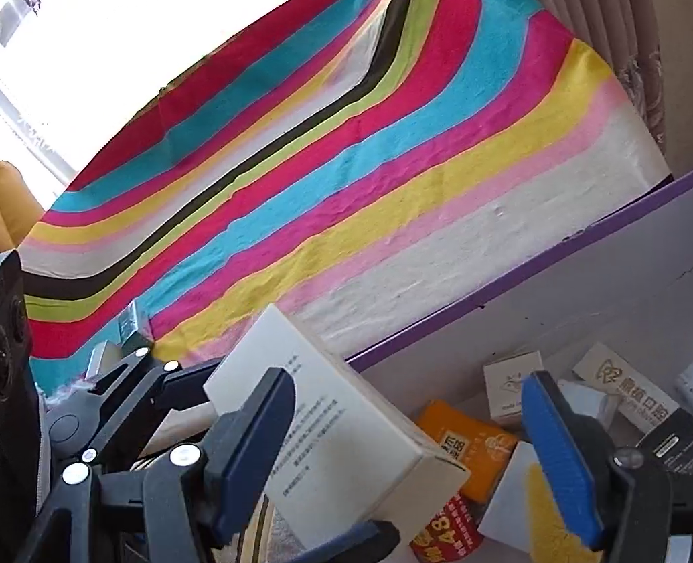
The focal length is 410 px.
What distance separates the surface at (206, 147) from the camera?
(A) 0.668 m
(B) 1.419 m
A
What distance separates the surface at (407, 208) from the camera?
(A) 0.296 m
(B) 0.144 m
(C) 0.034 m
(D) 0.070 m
A
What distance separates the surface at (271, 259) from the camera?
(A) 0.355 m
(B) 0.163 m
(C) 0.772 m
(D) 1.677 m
A
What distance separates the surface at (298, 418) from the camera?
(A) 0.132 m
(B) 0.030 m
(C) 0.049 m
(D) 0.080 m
A
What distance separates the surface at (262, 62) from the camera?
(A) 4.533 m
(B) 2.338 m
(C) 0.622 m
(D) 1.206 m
C
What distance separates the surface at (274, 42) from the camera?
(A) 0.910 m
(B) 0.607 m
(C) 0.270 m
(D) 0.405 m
B
